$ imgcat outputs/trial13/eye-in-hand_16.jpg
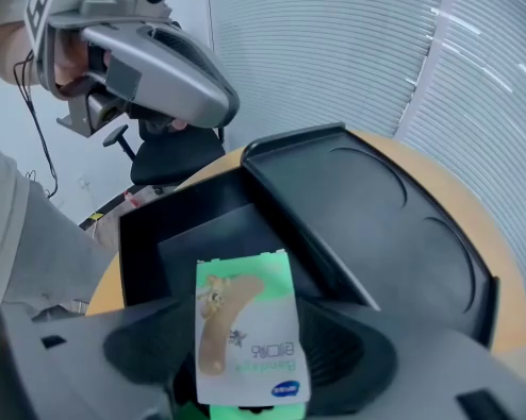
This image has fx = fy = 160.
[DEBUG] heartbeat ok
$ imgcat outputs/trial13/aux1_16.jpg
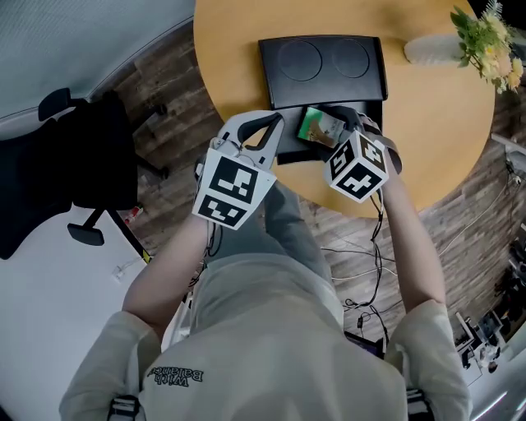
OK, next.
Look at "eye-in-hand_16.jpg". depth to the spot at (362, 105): 52.5 centimetres
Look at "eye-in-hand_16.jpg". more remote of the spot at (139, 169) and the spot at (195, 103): the spot at (139, 169)
